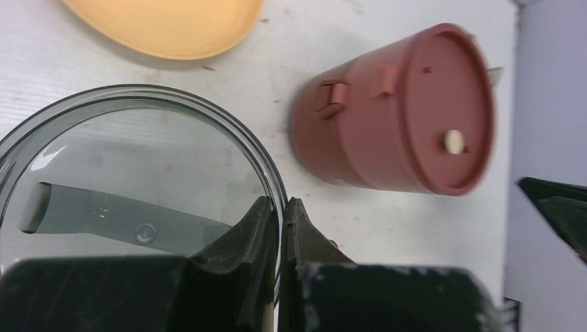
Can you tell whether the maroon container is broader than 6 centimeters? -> yes
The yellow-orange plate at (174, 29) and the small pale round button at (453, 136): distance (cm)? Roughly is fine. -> roughly 27 centimeters
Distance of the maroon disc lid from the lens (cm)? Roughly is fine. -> roughly 26 centimeters
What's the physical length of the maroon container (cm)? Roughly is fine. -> roughly 20 centimeters
